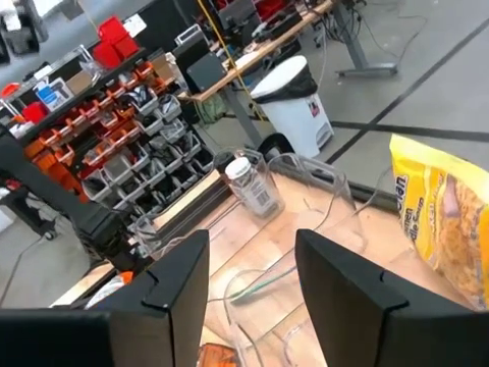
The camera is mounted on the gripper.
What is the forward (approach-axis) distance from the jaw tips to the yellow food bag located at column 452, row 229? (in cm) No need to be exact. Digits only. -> 14
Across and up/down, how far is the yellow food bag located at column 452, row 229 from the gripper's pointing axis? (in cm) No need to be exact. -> right 18 / down 7
